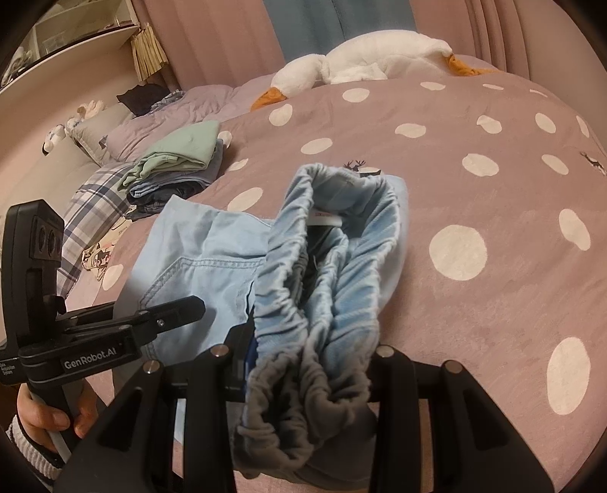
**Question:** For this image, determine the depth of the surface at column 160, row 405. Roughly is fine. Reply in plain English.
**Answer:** Maybe 51 millimeters.

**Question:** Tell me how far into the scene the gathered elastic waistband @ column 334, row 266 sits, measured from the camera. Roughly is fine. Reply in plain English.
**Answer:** The depth is 101 millimeters.

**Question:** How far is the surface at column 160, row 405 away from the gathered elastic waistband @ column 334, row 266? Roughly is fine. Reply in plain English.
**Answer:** 88 millimeters or so.

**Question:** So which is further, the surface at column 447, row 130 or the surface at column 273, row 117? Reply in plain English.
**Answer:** The surface at column 273, row 117, I'd say.

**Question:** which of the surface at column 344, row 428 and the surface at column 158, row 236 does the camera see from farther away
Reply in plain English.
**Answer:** The surface at column 158, row 236 is the farther one.

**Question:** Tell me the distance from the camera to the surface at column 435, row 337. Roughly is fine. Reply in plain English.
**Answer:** It's 155 millimeters away.

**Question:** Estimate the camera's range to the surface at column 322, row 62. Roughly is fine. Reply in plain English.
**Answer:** Looks like 644 millimeters.

